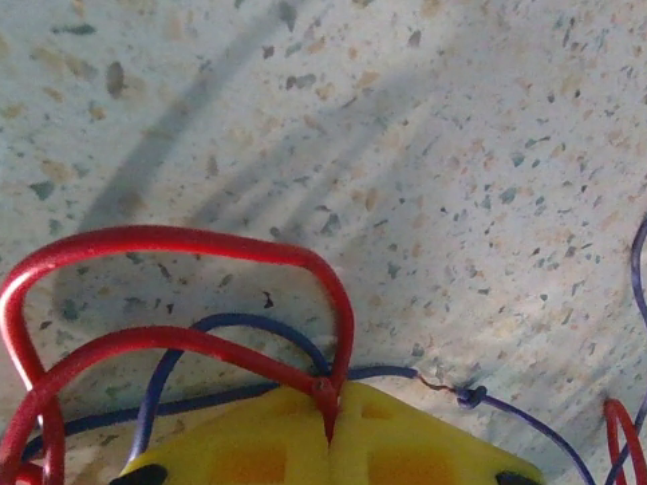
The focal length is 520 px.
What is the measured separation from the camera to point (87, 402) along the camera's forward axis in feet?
0.247

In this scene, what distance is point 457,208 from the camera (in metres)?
0.091

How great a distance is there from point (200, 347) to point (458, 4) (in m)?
0.059

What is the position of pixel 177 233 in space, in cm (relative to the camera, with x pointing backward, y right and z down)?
(-6.4, -1.8, -0.1)

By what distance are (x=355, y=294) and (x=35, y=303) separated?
0.048m

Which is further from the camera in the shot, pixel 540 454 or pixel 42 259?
pixel 540 454

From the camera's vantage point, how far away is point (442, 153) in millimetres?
83

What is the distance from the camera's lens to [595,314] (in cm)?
13.3

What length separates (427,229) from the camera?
9.0 cm

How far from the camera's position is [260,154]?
0.068 metres

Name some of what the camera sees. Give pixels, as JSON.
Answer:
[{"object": "red wire", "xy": [161, 236]}, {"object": "thin blue-purple wire", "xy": [642, 304]}]

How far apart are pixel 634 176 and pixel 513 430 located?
0.075 m

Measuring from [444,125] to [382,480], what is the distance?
52 mm

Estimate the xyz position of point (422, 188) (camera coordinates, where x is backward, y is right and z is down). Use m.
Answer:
(-0.085, 0.016, -0.009)

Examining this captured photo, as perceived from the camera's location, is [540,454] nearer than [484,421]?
No

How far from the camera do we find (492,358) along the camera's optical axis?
0.393 ft

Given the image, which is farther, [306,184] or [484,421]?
[484,421]

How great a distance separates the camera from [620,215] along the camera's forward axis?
0.116 m
